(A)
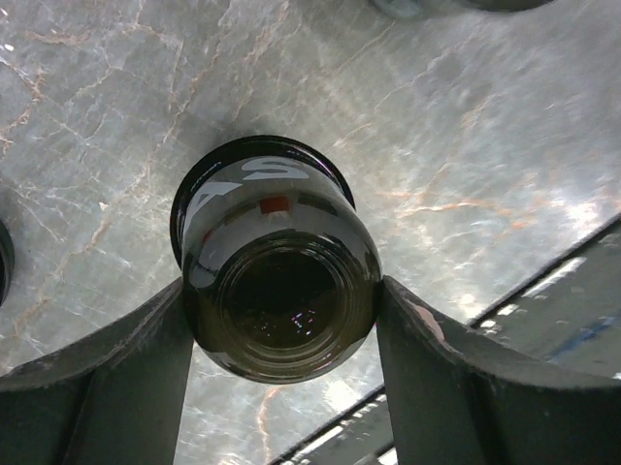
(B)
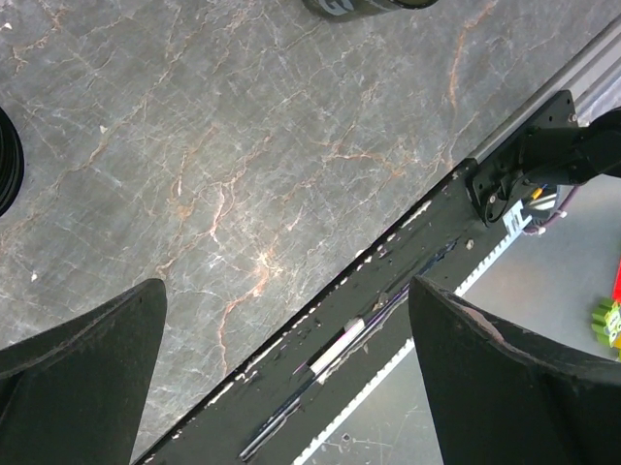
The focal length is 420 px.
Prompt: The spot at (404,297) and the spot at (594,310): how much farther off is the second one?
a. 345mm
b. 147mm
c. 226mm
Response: c. 226mm

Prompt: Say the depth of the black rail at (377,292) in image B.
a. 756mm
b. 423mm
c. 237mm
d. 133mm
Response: b. 423mm

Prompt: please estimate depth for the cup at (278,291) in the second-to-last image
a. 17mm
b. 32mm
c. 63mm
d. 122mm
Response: d. 122mm

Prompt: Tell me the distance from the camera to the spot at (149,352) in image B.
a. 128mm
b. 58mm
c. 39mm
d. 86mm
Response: a. 128mm

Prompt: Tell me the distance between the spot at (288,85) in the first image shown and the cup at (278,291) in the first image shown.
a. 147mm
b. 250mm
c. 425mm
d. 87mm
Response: a. 147mm

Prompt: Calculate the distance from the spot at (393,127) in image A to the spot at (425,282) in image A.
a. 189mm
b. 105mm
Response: b. 105mm

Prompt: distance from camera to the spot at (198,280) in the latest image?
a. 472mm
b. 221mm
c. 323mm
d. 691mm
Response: c. 323mm

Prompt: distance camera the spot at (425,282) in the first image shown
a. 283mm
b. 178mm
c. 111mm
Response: a. 283mm

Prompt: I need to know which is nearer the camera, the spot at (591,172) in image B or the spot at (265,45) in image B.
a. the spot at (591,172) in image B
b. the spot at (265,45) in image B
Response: b. the spot at (265,45) in image B

